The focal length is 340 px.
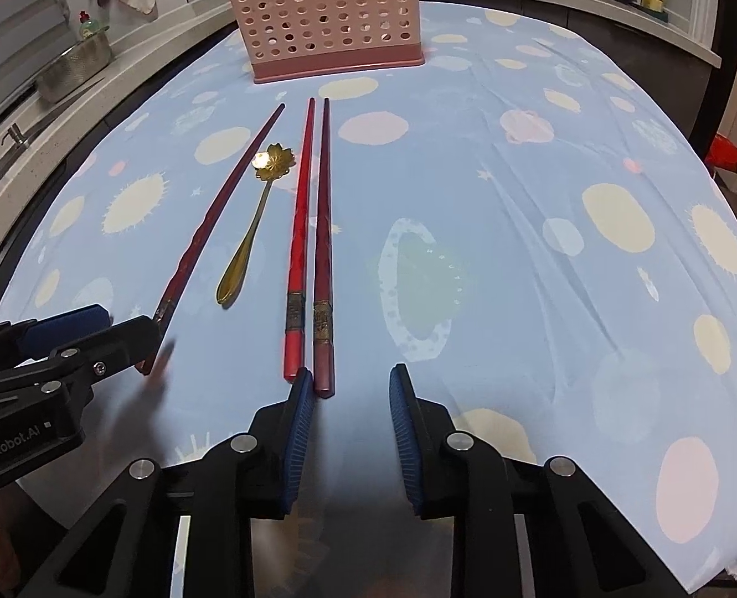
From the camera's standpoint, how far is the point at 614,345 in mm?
120

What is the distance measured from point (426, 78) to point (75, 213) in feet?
1.148

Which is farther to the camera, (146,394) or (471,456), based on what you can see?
(146,394)

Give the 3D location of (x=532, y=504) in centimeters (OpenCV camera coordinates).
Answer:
(4.0, 5.0, 6.6)

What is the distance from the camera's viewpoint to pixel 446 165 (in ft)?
0.617

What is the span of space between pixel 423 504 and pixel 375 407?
0.057 metres

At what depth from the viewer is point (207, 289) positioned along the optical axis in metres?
0.159

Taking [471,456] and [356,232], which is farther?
[356,232]

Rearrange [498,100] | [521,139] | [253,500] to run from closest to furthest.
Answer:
[253,500], [521,139], [498,100]

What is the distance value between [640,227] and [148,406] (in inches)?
10.86

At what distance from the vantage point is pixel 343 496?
104 millimetres

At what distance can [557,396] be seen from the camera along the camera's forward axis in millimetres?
113

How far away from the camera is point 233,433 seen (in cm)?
12.0

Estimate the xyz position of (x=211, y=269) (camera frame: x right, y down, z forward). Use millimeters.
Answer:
(-82, -15, 166)

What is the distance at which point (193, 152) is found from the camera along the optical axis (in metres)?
0.237

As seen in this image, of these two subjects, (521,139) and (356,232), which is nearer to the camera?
(356,232)

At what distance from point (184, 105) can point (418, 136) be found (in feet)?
0.907

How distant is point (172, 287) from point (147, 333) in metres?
0.044

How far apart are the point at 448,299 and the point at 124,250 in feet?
0.669

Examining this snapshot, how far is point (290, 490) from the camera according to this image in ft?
0.235

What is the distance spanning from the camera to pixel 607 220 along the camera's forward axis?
15.5cm

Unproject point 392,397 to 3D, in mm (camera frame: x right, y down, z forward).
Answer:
(8, 33, 113)

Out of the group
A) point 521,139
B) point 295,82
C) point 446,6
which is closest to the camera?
point 521,139
